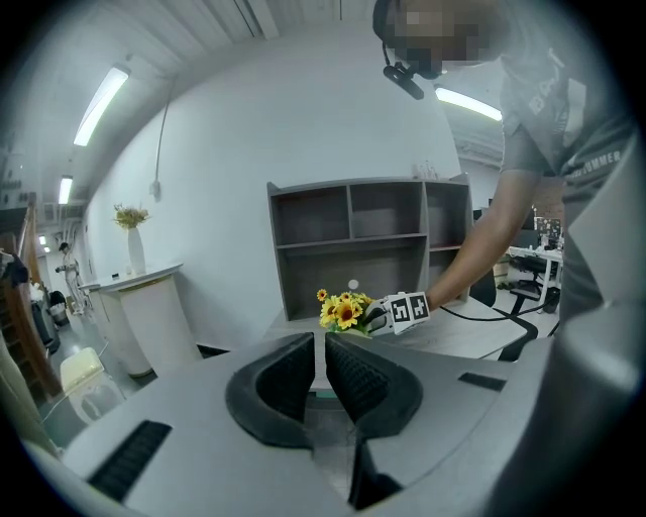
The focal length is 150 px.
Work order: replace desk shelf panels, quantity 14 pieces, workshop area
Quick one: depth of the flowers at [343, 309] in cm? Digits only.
42.2

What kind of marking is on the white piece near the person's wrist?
It has black and white square patterns, like printed tracking markers.

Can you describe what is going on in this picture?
A person wearing a headset leans in from the right and reaches toward a bunch of yellow flowers on a table. Behind the flowers is an open grey shelf unit against a white wall, and a white vase of flowers stands on a counter to the left. The dark jaws of a gripper are in the foreground.

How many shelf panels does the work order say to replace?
The work order calls for 14 pieces.

